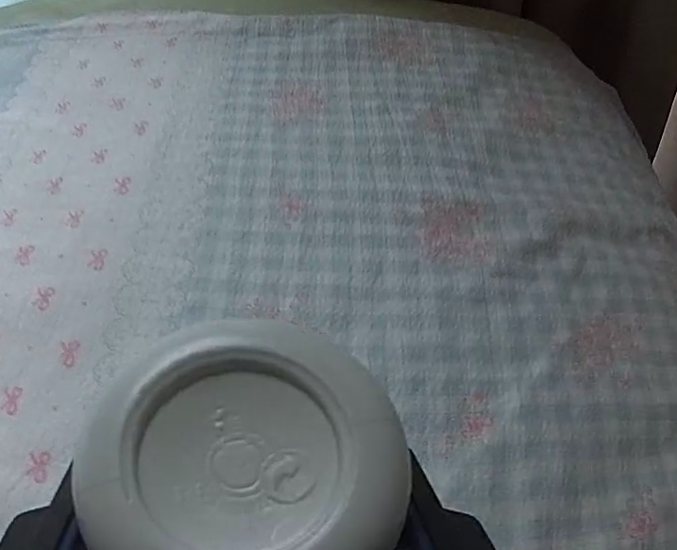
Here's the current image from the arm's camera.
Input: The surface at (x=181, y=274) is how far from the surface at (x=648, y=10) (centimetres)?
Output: 56.3
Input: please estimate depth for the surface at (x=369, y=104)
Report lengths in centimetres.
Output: 40.6
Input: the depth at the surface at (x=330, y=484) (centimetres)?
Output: 8.4
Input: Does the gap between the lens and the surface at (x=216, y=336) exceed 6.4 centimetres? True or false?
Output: true
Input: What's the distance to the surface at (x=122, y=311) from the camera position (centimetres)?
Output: 28.3
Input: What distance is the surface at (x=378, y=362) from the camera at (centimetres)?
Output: 27.2
